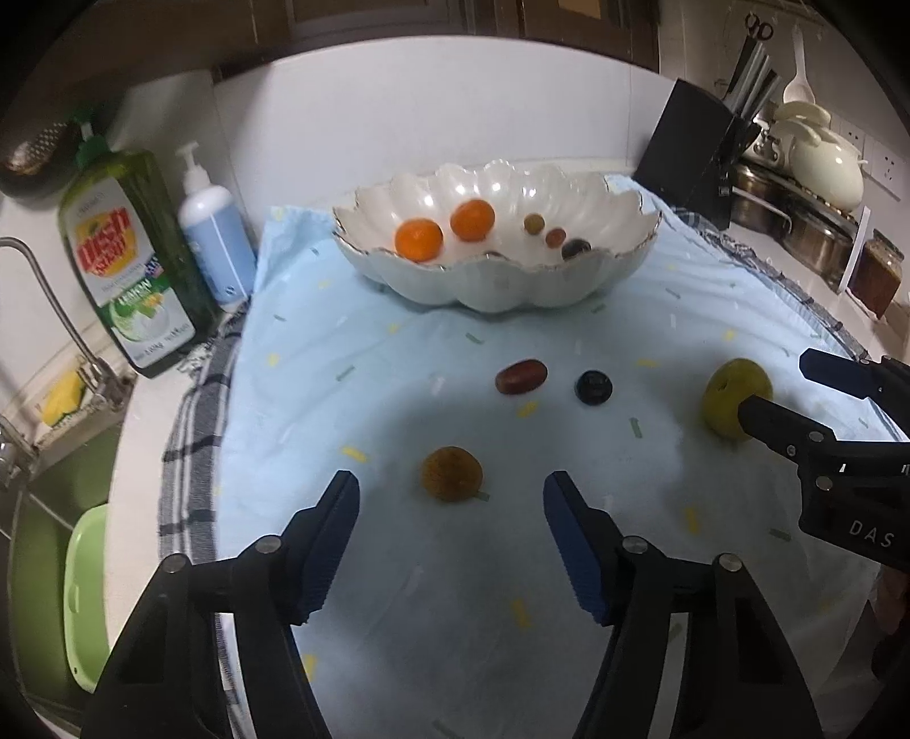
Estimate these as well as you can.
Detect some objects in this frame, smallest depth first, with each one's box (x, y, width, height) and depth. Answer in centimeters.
- yellow-green fruit: [702, 358, 71, 83]; 14.4 cm
- brown round fruit: [421, 446, 62, 57]; 15.2 cm
- white scalloped bowl: [334, 160, 327, 153]; 17.9 cm
- dark blueberry: [575, 370, 38, 36]; 18.9 cm
- brown round fruit: [495, 359, 53, 36]; 19.8 cm
- dark blueberry: [561, 238, 31, 23]; 27.2 cm
- brown round fruit: [545, 228, 21, 20]; 30.7 cm
- brown round fruit: [450, 199, 45, 43]; 31.1 cm
- brown round fruit: [523, 213, 22, 22]; 32.7 cm

